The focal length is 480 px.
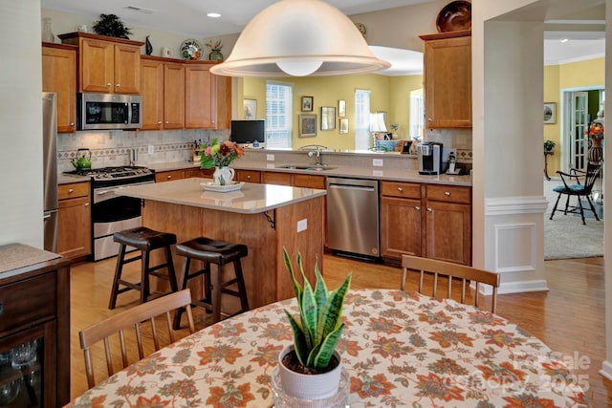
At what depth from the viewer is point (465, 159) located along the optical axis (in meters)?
5.09

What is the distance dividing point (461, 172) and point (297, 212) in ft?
7.39

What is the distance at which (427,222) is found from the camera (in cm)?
469

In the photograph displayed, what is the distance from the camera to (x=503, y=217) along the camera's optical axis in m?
4.09

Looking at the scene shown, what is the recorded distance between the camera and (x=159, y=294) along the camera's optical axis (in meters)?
3.93

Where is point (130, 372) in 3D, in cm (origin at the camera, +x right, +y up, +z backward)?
(-50, -48, -139)

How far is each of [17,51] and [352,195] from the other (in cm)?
348

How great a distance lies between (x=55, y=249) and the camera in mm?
4641

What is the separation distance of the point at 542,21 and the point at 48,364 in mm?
4163

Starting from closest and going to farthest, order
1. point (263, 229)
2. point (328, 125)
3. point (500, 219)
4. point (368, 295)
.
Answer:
1. point (368, 295)
2. point (263, 229)
3. point (500, 219)
4. point (328, 125)

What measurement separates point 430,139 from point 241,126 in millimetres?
2745

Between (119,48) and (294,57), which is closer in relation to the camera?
(294,57)

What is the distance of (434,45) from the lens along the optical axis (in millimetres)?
4707

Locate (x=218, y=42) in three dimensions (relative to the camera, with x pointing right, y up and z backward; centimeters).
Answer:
(-123, 226, -678)

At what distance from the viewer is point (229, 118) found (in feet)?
22.3

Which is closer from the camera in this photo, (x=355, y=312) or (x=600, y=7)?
(x=355, y=312)

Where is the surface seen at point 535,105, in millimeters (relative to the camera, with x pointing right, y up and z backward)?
(1927, 825, -4055)

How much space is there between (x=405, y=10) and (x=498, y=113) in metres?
1.88

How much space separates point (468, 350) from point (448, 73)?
3.71 metres

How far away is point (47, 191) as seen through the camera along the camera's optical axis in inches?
176

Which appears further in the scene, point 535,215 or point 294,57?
point 535,215

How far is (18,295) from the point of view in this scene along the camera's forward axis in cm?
188

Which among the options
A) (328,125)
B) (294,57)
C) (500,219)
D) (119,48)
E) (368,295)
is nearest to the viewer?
(294,57)
